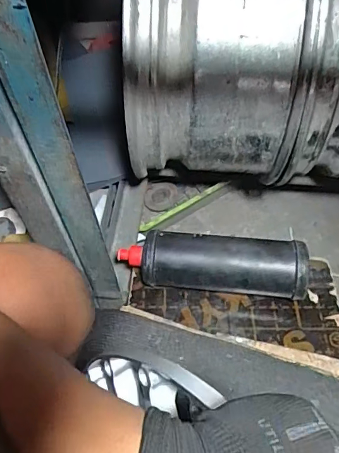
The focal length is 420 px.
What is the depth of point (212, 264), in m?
0.59
